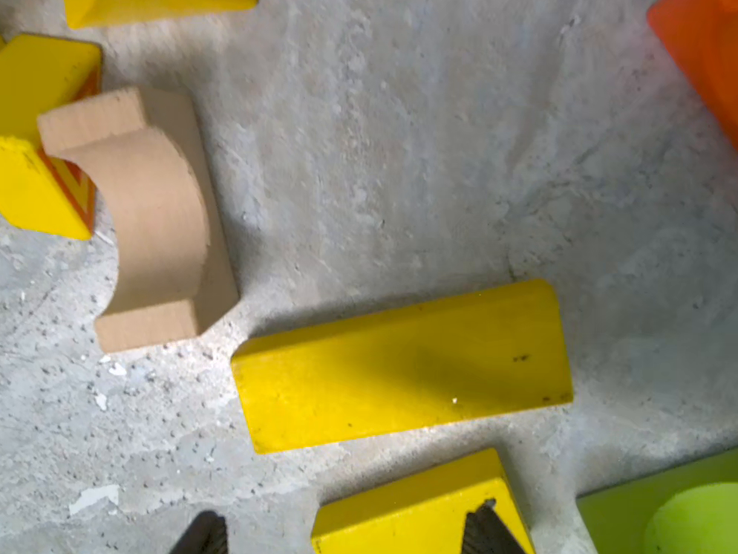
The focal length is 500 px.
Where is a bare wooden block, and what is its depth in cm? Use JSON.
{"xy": [130, 136], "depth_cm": 12.4}
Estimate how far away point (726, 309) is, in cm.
13.8
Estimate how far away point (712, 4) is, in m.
0.103
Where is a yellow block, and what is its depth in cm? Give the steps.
Position in the image: (456, 359)
Edges: (240, 397), (563, 339)
Apparent size = sqrt((563 - 240)^2 + (397 - 339)^2) = 328 px
Physical size: about 8.9 cm
Depth = focal length * physical size / apparent size = 500 * 8.9 / 328 = 13.6 cm
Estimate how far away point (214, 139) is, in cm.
14.7
